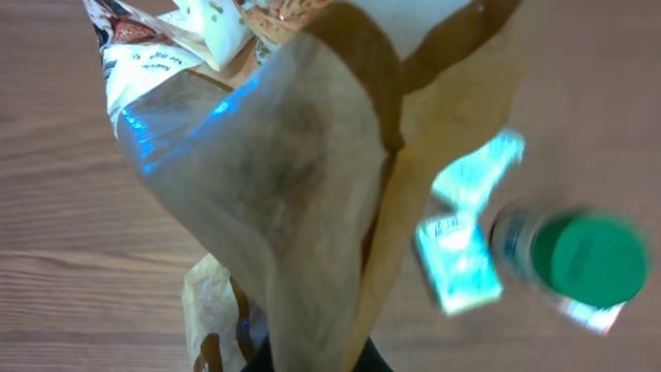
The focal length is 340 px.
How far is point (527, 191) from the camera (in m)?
0.302
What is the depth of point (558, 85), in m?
0.301
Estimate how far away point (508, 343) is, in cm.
30.4
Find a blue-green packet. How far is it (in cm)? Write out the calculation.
Position in the image: (455, 257)
Opposite edges: (441, 216), (473, 307)
Apparent span = √((473 - 441)² + (307 - 216)²) = 96 px
Physical span ≈ 7.9 cm
Distance = focal length · physical span / apparent span = 340 · 7.9 / 96 = 28.0 cm
